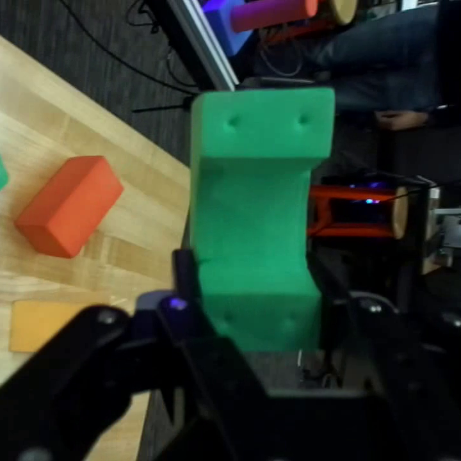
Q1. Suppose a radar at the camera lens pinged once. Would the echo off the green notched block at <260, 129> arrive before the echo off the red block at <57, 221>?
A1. yes

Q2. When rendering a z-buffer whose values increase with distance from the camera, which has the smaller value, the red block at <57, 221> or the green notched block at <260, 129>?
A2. the green notched block

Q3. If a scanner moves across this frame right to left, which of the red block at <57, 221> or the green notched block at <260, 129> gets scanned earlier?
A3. the green notched block

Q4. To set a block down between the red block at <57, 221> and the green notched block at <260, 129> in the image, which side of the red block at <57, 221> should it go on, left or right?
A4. right

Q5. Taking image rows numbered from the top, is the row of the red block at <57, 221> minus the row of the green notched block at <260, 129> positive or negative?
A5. positive

